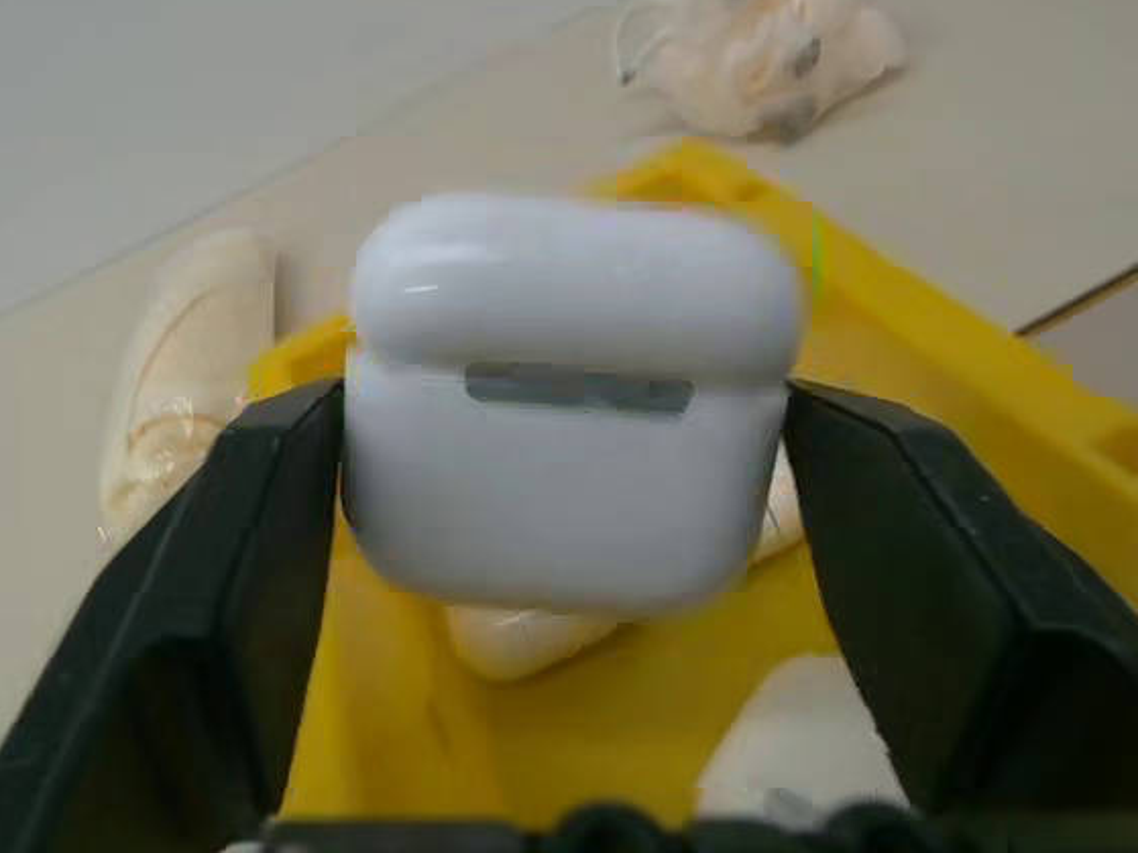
> How wide is the small glossy white rounded case at [571, 365], for grasping purposes (inches)?
1.9 inches
> depth from camera for the small glossy white rounded case at [571, 365]
I need it in inches.
3.4 inches
